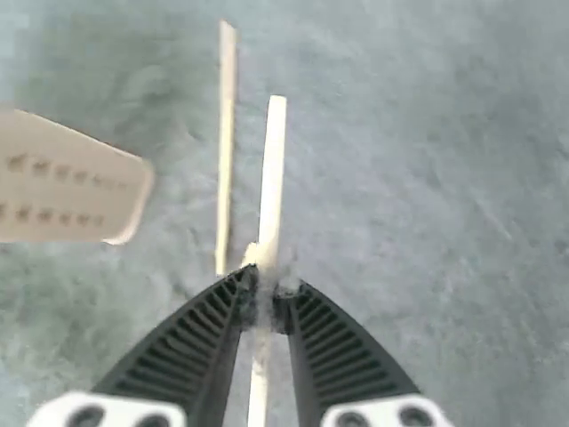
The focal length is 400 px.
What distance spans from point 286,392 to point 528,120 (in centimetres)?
26.0

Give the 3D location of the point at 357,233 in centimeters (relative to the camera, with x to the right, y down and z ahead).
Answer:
(5.7, 1.8, 29.8)

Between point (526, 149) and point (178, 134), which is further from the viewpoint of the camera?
point (178, 134)

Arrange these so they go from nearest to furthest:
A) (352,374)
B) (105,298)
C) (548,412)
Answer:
(352,374)
(548,412)
(105,298)

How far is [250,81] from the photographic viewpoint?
31.5 cm

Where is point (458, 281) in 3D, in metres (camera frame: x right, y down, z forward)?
(0.124, 0.050, 0.283)

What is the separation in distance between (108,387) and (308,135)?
9.80 inches

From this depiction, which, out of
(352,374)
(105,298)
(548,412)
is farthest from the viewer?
(105,298)

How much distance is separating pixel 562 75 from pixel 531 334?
0.579ft

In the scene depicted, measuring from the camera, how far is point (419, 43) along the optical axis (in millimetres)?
291

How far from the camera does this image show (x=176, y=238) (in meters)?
0.32

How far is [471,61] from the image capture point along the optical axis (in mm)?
284

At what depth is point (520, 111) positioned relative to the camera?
0.28 meters

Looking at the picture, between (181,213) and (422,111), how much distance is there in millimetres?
198

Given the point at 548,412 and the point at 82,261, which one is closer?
the point at 548,412

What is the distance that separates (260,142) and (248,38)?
83mm

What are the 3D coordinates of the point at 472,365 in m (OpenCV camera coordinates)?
(0.132, 0.107, 0.278)

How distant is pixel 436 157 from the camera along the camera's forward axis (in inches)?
11.34

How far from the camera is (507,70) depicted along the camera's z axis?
0.916 ft

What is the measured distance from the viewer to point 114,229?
1.059 ft

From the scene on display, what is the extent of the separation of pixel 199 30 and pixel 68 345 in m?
0.28

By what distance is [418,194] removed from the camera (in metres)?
0.29
